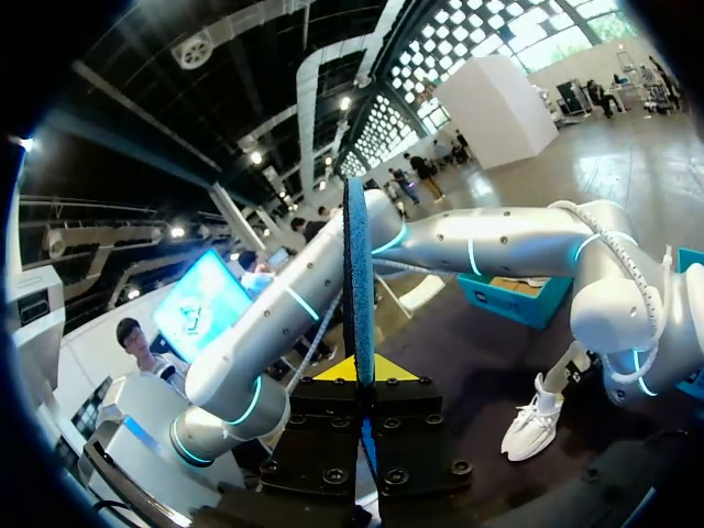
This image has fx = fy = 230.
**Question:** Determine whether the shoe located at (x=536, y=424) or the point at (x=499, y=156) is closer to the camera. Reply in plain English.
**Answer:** It looks like the shoe located at (x=536, y=424) is nearer.

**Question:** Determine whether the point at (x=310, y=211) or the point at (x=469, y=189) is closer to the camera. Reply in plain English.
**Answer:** It looks like the point at (x=469, y=189) is nearer.

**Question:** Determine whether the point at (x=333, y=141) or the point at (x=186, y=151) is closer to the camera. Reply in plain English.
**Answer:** It looks like the point at (x=186, y=151) is nearer.

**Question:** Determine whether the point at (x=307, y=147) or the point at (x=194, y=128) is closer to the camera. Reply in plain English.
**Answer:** It looks like the point at (x=194, y=128) is nearer.

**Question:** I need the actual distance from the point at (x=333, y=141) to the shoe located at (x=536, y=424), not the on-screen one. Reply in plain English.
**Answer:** About 27.5 ft.

